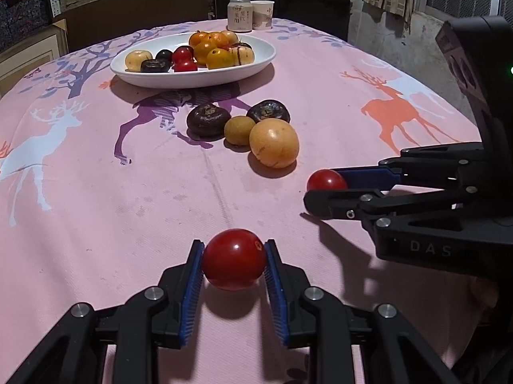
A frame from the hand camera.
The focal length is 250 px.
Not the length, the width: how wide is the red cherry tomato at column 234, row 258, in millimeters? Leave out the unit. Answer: 29
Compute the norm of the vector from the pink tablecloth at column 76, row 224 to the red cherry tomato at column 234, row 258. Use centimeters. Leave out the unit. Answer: 13.2
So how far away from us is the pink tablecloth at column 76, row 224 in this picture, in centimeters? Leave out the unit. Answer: 15.8
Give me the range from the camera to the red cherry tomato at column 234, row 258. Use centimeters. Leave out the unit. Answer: 10.1
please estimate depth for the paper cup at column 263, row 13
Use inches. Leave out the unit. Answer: 20.9
